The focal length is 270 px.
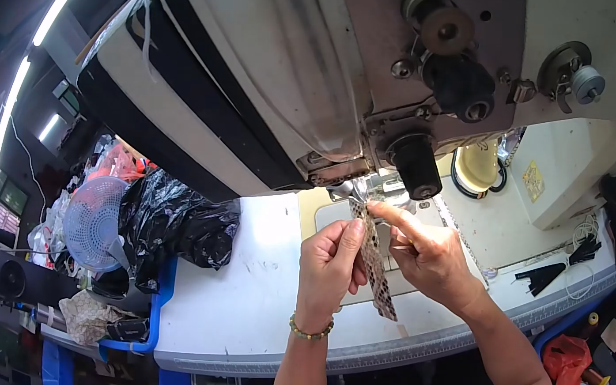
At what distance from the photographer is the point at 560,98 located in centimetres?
8.0

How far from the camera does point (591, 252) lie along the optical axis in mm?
254

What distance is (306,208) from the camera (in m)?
0.496

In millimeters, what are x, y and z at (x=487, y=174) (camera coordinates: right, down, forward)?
(126, -16, 163)

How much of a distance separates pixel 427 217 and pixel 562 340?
0.432 meters

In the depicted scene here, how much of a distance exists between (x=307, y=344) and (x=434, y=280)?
0.150 meters

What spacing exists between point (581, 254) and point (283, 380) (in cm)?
50.0

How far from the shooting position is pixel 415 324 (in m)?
0.337

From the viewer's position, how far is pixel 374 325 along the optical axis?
1.193ft

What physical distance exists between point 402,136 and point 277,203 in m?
0.460

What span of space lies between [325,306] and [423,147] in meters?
0.178

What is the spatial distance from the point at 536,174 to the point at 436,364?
0.476 m

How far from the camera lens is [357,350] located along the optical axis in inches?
13.76

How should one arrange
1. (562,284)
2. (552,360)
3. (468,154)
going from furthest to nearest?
(552,360), (562,284), (468,154)

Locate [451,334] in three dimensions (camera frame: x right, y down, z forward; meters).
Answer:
(0.203, 0.203, 0.310)

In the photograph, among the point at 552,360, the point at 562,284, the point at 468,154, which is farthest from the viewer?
the point at 552,360

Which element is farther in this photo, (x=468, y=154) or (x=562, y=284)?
(x=562, y=284)

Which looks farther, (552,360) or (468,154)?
(552,360)

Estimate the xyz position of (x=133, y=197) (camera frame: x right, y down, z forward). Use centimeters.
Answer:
(-47.0, 0.0, 62.0)

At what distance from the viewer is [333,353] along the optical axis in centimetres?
36.0

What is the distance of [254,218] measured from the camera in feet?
1.879

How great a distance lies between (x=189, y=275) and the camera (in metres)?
0.554
